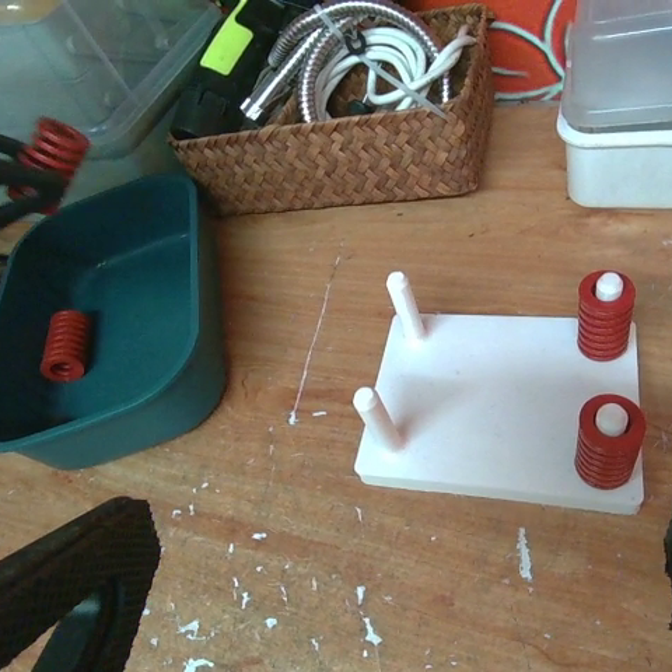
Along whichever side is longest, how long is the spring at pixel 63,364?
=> 5.8 cm
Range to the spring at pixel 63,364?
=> 42.4 cm
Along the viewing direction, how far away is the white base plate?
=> 33.1 cm
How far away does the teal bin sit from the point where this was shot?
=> 50.8 cm
